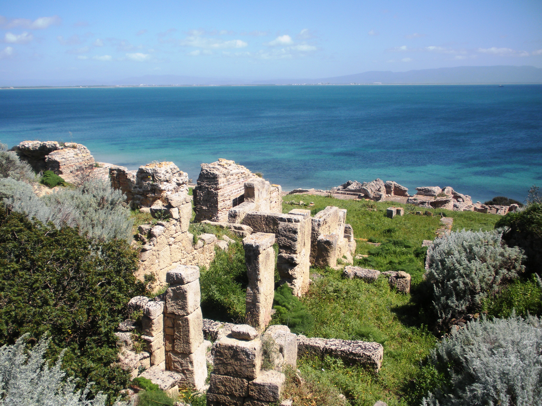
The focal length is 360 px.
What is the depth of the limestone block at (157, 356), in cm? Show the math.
Opposite edges: (164, 346), (151, 365)
Physical size ≈ 37.1 cm
Apparent size = √((164 - 151)² + (365 - 346)²) = 23 px
Distance from the camera = focal length · physical size / apparent size = 360 · 37.1 / 23 = 580.7 cm
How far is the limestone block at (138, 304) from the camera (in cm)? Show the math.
Opposite edges: (127, 303), (150, 300)
Physical size ≈ 37.7 cm
Apparent size = √((150 - 127)² + (303 - 300)²) = 23 px
Distance from the camera = focal length · physical size / apparent size = 360 · 37.7 / 23 = 590.1 cm
